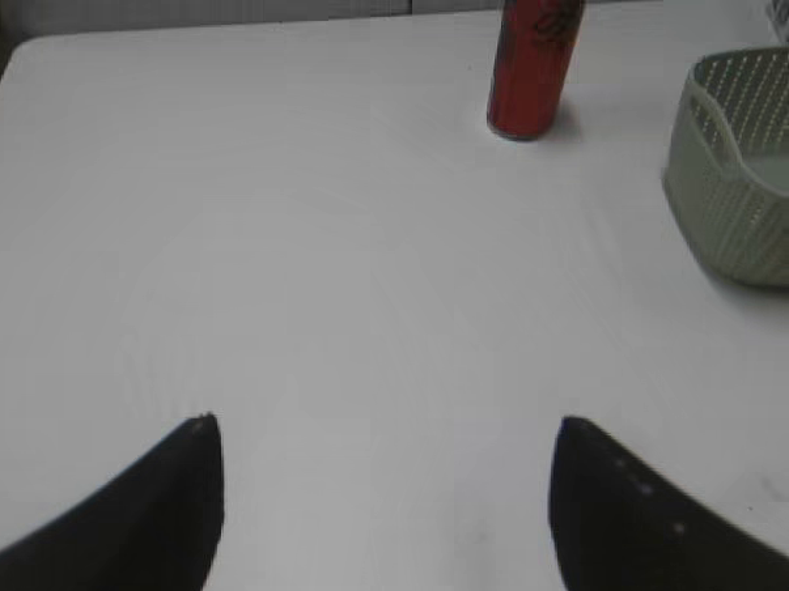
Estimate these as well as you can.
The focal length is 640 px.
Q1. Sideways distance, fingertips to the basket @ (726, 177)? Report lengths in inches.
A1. Looks like 8.2 in to the right.

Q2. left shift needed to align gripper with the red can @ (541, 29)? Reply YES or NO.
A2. NO.

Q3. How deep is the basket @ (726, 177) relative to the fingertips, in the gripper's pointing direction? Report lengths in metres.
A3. Close to 0.290 m.

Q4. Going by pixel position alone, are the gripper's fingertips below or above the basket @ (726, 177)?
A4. In the shot, the gripper's fingertips are below the basket @ (726, 177).

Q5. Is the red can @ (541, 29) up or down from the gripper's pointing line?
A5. Move the gripper up.

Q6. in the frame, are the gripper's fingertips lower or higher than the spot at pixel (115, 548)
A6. In the frame, the gripper's fingertips appear higher than the spot at pixel (115, 548).

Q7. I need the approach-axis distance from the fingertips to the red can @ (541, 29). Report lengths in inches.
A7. Around 15.3 in to go.

